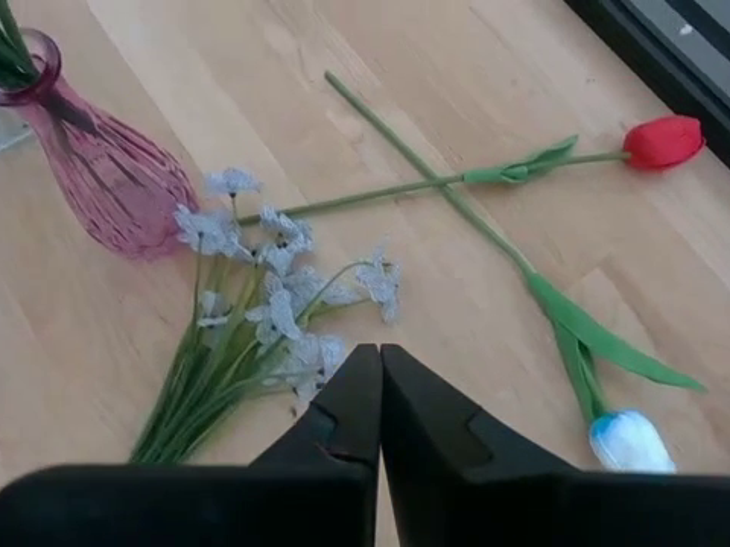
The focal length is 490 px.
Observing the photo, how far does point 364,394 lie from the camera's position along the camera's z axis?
7.8 cm

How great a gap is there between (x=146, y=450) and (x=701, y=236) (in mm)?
371

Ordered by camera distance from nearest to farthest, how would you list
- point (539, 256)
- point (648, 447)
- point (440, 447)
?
point (440, 447) → point (648, 447) → point (539, 256)

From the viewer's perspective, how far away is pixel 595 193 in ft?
1.106

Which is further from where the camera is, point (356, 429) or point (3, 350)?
point (3, 350)

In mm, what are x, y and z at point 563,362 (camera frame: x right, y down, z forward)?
(120, 54, 306)

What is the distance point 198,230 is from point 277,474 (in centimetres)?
25.8

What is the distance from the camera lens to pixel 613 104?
1.172ft

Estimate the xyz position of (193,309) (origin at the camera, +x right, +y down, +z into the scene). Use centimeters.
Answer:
(-10.0, 2.1, 27.9)

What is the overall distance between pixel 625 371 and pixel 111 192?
1.030ft

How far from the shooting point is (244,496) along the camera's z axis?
0.034 metres

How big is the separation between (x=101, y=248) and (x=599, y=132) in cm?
34.5

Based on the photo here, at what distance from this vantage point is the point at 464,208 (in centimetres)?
32.6

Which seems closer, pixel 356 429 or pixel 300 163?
pixel 356 429

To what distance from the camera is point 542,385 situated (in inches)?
11.86

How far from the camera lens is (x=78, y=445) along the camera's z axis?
0.892ft

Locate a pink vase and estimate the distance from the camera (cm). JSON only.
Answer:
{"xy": [107, 167], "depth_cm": 23.8}

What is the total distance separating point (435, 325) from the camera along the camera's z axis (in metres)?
0.306

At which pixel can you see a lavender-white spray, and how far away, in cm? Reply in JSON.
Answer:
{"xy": [257, 328], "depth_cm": 26.5}
